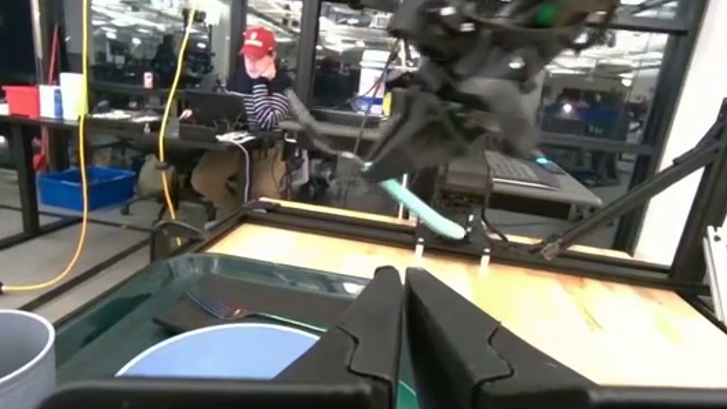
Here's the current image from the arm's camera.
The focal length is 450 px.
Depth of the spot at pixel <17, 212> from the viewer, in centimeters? 289 centimeters
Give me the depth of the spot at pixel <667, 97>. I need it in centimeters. 308 centimeters
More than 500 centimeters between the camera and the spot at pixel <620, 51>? no
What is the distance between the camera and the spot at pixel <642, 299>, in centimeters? 65 centimeters
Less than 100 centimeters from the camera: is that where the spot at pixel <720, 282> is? yes
